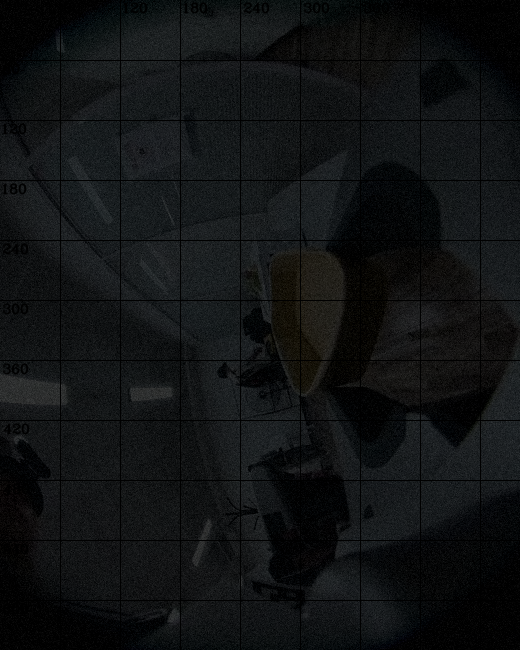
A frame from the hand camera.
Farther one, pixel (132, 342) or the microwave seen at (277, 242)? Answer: Pixel (132, 342)
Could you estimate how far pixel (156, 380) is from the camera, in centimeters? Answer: 394cm
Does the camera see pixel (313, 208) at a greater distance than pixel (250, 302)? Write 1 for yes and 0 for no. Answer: 0
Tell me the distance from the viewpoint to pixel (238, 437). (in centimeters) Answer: 418cm
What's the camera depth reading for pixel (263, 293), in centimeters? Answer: 90cm
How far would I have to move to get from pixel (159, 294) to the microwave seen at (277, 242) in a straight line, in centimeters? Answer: 207cm
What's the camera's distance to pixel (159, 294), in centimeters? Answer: 209cm
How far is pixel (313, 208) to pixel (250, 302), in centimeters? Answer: 260cm
